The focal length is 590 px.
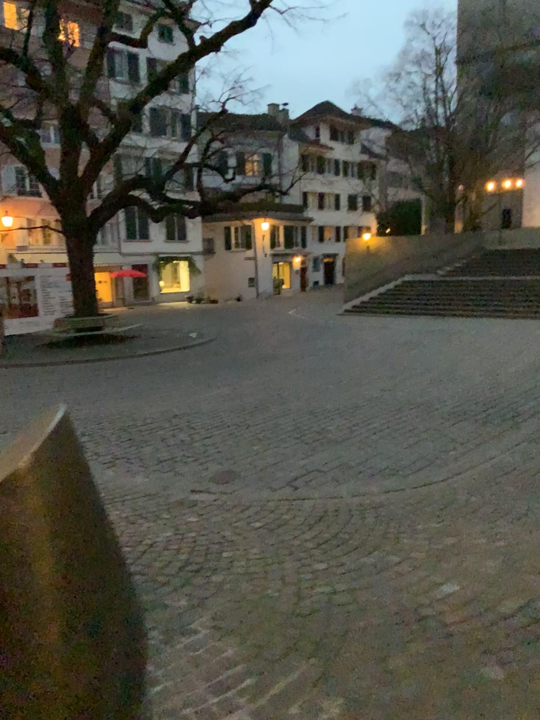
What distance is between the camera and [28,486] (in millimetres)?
1625

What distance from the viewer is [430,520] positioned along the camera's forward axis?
4.14 m

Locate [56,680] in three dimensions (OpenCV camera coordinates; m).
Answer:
(-0.56, 0.87, 1.56)

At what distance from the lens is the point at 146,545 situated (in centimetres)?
376

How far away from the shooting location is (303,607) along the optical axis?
9.63 ft

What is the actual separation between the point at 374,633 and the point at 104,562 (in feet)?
4.68

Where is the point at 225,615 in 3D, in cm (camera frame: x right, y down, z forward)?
(-21, 127, 285)

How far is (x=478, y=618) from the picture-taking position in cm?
275

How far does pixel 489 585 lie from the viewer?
10.1ft

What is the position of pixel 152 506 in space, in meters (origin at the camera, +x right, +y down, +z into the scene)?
(-0.90, 1.19, 4.57)

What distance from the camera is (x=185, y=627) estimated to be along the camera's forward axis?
2.74 m

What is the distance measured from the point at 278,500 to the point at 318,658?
7.50 feet

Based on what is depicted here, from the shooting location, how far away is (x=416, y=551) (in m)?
3.60

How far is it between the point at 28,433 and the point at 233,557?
2154 mm

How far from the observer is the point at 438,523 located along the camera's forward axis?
160 inches
